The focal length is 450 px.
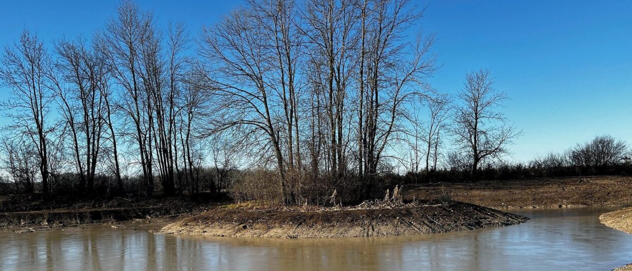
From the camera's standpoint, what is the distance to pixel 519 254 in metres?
10.4

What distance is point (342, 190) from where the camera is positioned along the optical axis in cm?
1685

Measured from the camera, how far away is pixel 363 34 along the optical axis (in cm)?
1903

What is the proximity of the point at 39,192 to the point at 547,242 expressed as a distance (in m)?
30.9

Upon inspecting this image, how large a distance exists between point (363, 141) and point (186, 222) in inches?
307

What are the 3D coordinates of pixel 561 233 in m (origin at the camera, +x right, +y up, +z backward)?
(7.58, -3.04, -13.76)

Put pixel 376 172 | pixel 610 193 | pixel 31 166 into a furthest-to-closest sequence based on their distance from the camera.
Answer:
pixel 31 166
pixel 610 193
pixel 376 172

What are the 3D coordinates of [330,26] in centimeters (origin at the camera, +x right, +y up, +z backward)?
(59, 448, -1864)

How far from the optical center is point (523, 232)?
14281 mm

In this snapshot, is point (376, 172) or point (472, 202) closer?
point (376, 172)

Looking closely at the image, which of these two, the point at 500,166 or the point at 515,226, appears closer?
the point at 515,226

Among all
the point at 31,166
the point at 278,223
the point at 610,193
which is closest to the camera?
the point at 278,223

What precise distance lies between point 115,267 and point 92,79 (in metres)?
23.2

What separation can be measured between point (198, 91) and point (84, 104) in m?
15.5

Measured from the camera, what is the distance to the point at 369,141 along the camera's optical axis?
19.0 m

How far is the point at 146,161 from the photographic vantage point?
30.7 meters

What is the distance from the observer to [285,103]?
1883 cm

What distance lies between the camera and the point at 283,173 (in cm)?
1725

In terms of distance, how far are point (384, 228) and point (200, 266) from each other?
20.1ft

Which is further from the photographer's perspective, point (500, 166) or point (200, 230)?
point (500, 166)

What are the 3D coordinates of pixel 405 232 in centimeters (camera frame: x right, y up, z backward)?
(277, -303, -1399)

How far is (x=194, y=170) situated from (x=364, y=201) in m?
25.3

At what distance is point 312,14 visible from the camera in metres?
18.6
